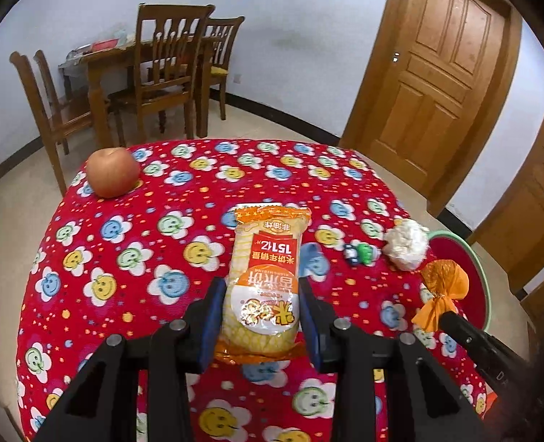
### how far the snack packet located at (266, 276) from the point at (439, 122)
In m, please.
1.850 meters

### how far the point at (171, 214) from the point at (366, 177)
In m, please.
0.336 meters

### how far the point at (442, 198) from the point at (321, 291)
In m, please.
1.664 meters

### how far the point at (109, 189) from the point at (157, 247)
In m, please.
0.111 meters

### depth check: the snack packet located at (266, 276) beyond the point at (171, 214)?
no

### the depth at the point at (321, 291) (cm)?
20.6 centimeters

